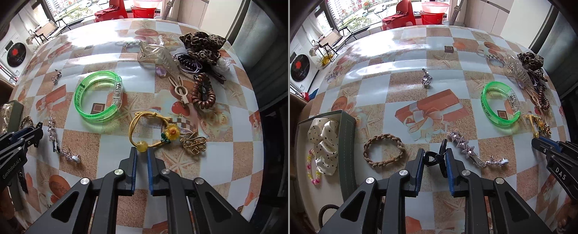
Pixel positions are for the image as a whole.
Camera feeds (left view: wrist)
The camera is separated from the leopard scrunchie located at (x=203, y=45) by 0.139 meters.
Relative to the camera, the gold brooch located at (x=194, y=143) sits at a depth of 0.128 meters.
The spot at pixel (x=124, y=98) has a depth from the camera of 0.151 meters.
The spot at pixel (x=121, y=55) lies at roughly 0.177 meters from the camera.
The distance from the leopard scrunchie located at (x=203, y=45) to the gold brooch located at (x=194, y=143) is 0.174 meters.
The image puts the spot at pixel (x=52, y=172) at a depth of 0.120 meters.
